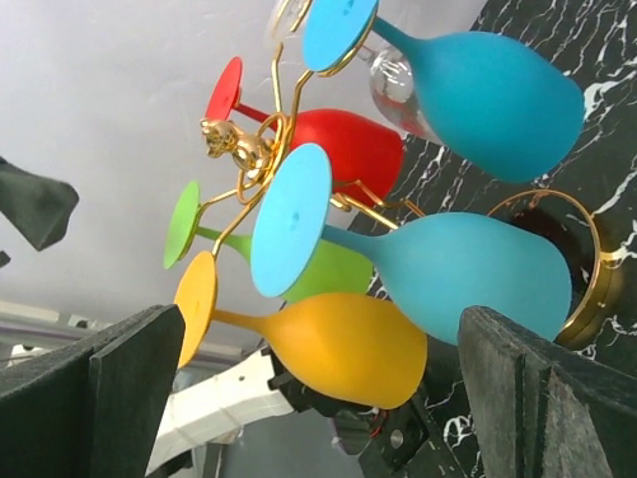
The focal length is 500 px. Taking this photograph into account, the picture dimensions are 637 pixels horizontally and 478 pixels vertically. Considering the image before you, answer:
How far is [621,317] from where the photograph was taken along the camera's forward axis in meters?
0.39

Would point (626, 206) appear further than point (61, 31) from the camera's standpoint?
No

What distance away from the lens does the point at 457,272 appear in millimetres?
251

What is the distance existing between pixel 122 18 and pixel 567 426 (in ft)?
2.16

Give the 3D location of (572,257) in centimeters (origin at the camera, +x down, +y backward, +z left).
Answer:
(1.6, -42.2, -22.1)

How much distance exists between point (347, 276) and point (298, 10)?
0.21 meters

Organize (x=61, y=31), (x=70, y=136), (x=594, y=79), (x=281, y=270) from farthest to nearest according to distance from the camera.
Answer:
1. (x=70, y=136)
2. (x=61, y=31)
3. (x=594, y=79)
4. (x=281, y=270)

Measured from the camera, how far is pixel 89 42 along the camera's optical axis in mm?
611

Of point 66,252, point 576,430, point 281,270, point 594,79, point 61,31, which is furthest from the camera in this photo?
point 66,252

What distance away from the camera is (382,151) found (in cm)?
45.6

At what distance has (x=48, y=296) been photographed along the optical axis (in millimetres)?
773

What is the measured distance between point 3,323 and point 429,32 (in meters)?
0.73

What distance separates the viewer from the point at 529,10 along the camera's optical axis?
0.59 m

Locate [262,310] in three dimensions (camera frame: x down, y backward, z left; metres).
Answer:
(0.130, -0.906, 0.100)

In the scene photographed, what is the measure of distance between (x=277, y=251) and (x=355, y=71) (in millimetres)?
525

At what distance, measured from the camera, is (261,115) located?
0.44 m

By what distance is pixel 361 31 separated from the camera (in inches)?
9.30

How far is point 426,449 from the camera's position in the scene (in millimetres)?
519

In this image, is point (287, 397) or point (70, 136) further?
point (70, 136)

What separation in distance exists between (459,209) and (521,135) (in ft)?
0.96

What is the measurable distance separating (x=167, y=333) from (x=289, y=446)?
0.68 meters

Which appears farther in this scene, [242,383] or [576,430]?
[242,383]

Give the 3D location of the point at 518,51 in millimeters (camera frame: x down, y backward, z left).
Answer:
(-110, -290, -117)
